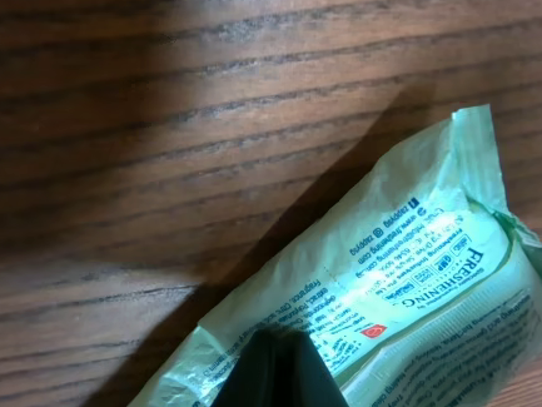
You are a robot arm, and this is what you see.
What's the camera's distance to pixel <107, 306>? [cm] about 9.4 cm
Quick one: depth of the green packet near <417, 293>? [cm] about 8.9 cm
Please tell me the depth of pixel <268, 105> as seen from the camera. [cm] about 8.5 cm
Depth estimate for pixel <214, 8>, please. [cm] about 7.4 cm
Which sits further from the lens, pixel <155, 43> or pixel <446, 345>? pixel <446, 345>
What distance is pixel <346, 251> from the camera at? [cm] about 8.4 cm
I'd like the distance from the camera to pixel <289, 321>. [cm] about 8.8 cm
Please determine how far apart the green packet near <417, 293> and pixel <289, 321> are. [cm] about 2.9 cm
